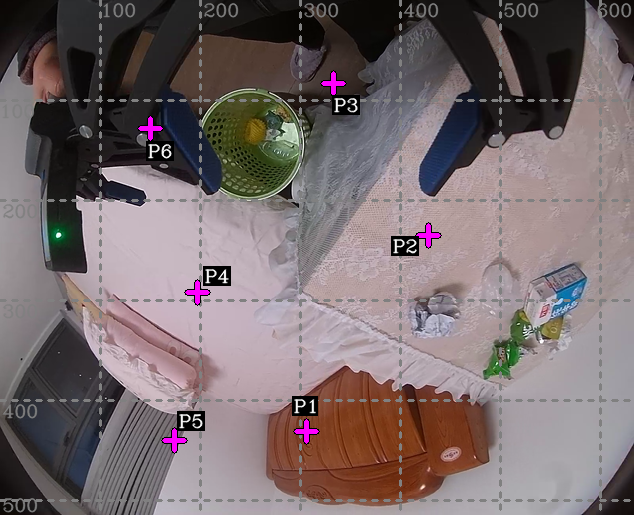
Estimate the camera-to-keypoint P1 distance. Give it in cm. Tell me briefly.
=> About 90.9 cm from the camera.
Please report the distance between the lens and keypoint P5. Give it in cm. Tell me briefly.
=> About 127.0 cm.
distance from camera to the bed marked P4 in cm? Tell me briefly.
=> It's 81.6 cm away.
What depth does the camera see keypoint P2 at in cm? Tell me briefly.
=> Looks like 23.8 cm.
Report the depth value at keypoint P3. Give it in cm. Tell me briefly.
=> Somewhere near 81.2 cm.
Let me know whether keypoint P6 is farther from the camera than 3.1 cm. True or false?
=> true
